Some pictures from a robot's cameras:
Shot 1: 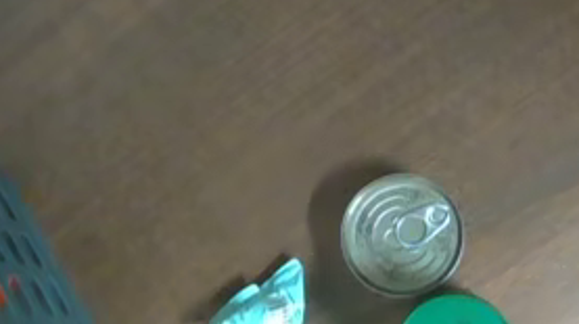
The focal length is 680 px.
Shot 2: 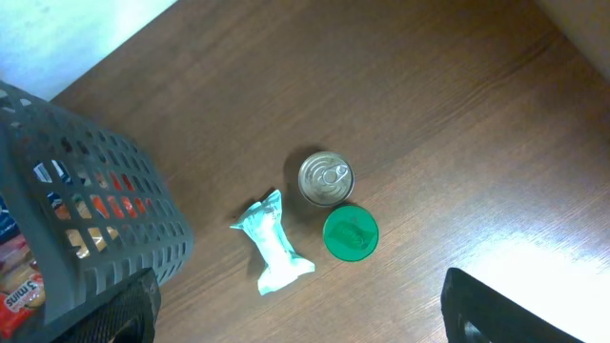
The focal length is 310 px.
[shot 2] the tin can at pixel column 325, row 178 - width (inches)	3.0
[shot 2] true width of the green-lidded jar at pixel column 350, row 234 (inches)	2.6
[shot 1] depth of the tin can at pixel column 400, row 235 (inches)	16.6
